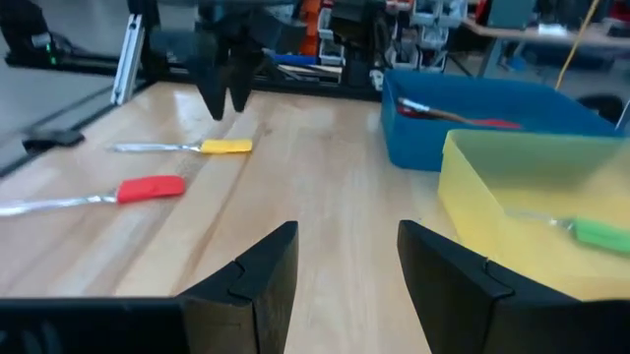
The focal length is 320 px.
What distance separates the red-headed stick seen at [149, 189] from the camera? Tell me briefly. The depth is 0.310 m.
How much greater is the camera distance to point [585, 203] than to point [147, 267]? Tell me briefly. My estimate is 0.100 m.
I want to know how far point [543, 112] is from the camera. Tell me briefly. Its depth is about 0.477 m.
For this image, is point [49, 29] less than 0.26 m away from the camera? nope
How far away does point [318, 220] sit from the point where this was shot? Tell me briefly. It's roughly 0.302 m from the lens.
How far is point [585, 203] located from the red-headed stick seen at [149, 189]? Tell me briefly. Best guess: 0.459 m.
